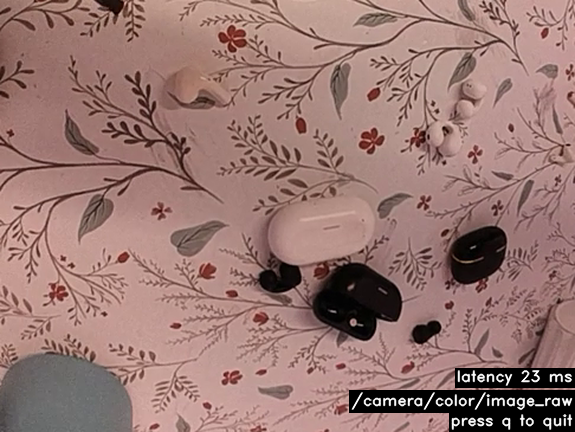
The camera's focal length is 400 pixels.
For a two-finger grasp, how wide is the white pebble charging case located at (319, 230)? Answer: 3.8 centimetres.
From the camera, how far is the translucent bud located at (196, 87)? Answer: 18.7 centimetres.
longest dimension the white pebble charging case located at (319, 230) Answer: 6.5 centimetres.
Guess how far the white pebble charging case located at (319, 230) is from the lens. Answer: 22.9 centimetres.
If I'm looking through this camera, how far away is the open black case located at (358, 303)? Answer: 26.1 centimetres.
